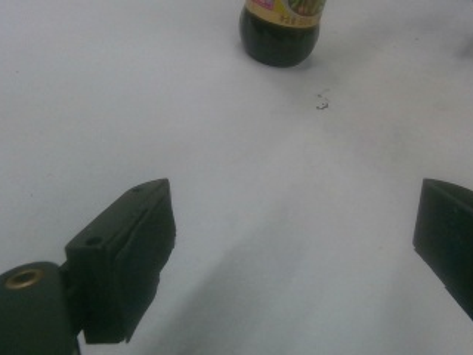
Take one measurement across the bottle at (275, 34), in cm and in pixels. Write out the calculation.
Real size ≈ 6.2 cm
Endpoints: (240, 34), (318, 34)
Apparent size = 318 - 240 = 78 px
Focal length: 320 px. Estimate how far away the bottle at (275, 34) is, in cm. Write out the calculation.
Depth = focal length × real size / apparent size = 320 × 6.2 / 78 = 25.4 cm
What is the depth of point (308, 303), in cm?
14.4
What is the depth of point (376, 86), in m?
0.277
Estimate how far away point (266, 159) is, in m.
0.197
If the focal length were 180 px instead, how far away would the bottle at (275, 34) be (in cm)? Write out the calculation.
Depth = focal length × real size / apparent size = 180 × 6.2 / 78 = 14.3 cm
